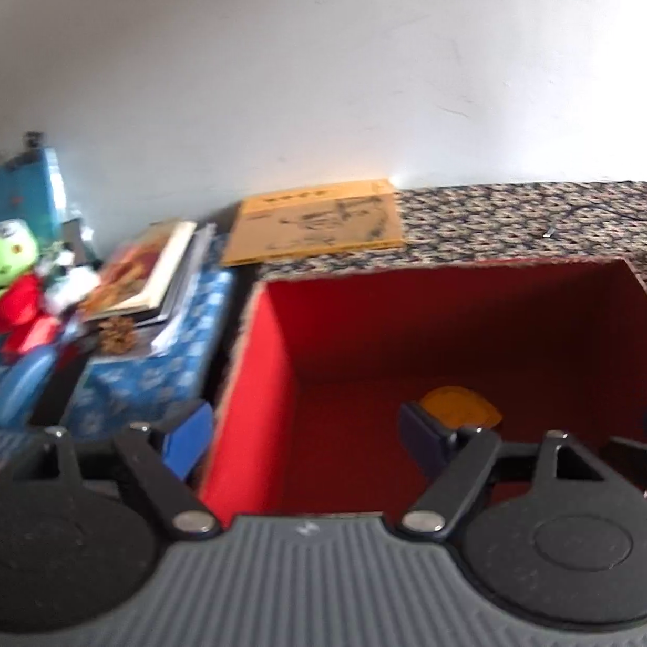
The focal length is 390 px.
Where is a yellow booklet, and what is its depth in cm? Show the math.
Pixel: (319, 222)
Edges: (230, 231), (399, 211)
Apparent size = √((399 − 230)² + (231 − 211)²) = 170 px
Physical size ≈ 25.9 cm
Distance from the camera = focal length × physical size ÷ apparent size = 390 × 25.9 ÷ 170 = 59.4 cm
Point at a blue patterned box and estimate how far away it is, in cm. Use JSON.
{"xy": [156, 369], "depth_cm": 44.2}
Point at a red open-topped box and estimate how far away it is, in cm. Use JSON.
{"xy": [267, 353], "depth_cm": 28.5}
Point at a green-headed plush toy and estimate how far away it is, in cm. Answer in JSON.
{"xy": [12, 290], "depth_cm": 49.8}
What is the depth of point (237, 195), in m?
0.658
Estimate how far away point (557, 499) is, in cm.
5.8
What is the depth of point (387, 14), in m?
0.427
